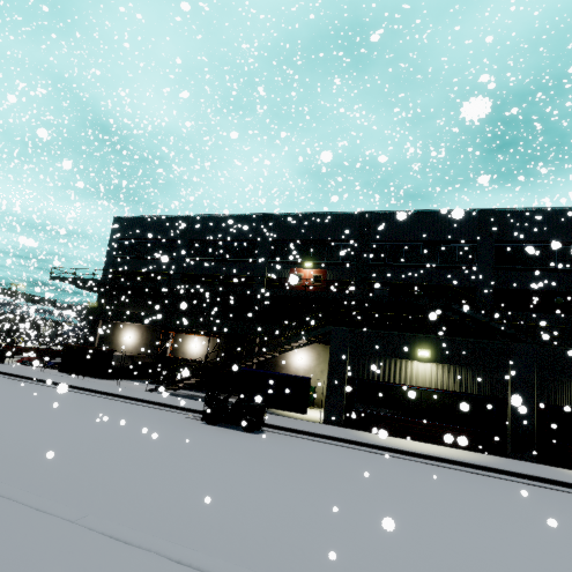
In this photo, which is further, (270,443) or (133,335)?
(133,335)

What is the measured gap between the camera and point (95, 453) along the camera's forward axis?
9.30m

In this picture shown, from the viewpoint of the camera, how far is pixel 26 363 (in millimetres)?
28003

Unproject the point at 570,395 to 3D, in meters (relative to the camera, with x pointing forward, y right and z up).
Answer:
(16.67, 11.98, -4.69)

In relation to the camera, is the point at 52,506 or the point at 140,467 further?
the point at 140,467

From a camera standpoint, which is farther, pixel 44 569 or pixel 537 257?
pixel 537 257

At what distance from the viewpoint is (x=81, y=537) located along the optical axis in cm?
478

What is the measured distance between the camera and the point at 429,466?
13.7 m

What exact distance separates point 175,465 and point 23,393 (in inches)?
466

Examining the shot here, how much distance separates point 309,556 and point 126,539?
287 cm

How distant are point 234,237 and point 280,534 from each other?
89.7 feet

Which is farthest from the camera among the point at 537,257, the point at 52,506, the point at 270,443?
the point at 537,257

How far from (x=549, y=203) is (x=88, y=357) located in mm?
22358

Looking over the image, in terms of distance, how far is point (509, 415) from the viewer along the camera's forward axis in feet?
55.5

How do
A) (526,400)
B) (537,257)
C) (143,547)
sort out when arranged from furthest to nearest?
(537,257), (526,400), (143,547)

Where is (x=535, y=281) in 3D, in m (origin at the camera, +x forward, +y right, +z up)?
(25.29, 15.95, 0.27)

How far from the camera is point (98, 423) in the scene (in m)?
12.7

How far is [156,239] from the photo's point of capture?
34203 millimetres

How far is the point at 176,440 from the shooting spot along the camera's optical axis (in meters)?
11.9

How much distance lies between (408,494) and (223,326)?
20733mm

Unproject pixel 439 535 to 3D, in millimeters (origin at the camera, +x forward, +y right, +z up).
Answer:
(7581, 3048, -5013)

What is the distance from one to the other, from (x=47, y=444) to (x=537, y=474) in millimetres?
16037

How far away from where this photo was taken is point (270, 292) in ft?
86.8
